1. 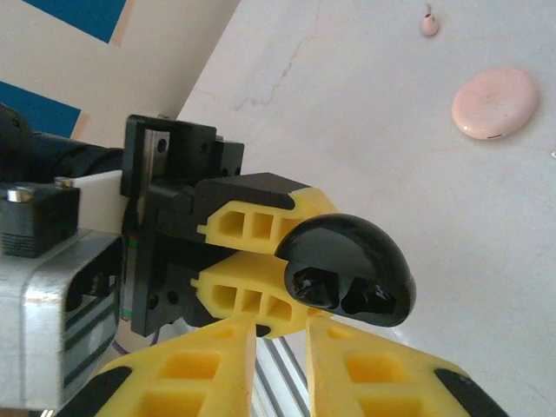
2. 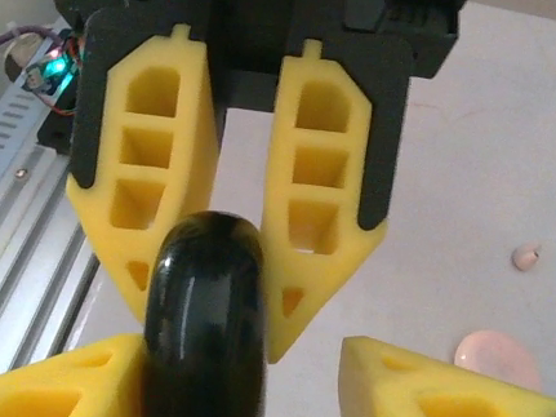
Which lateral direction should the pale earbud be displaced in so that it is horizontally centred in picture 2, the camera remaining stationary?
left
